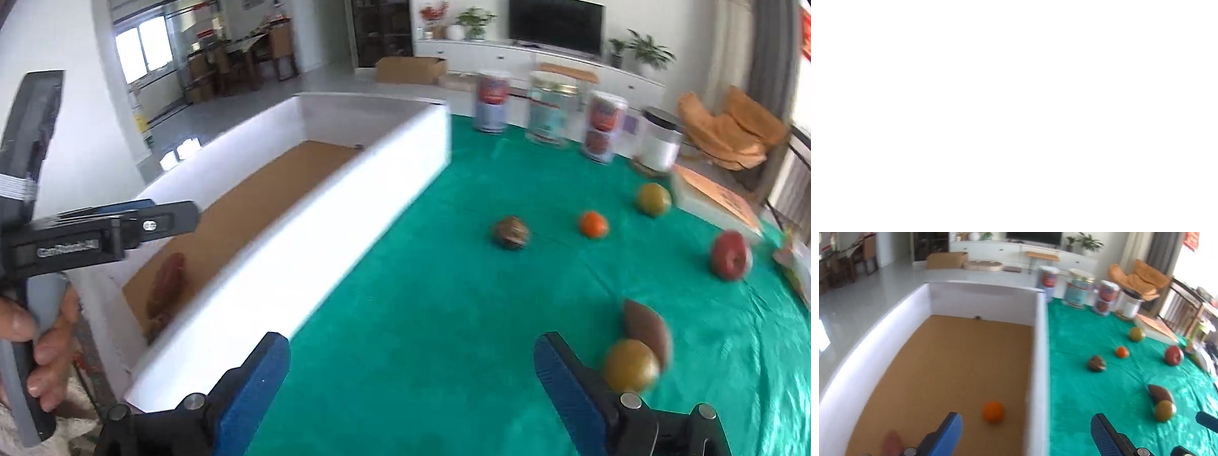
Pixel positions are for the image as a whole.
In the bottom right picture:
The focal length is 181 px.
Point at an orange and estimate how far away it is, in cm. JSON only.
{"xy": [993, 412], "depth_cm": 24.8}
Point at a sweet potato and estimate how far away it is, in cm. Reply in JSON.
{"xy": [892, 442], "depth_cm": 19.1}
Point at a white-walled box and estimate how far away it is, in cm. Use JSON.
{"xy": [1039, 377], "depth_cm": 21.2}
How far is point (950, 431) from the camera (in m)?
0.094
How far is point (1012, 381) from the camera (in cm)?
31.2
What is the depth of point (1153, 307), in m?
2.081
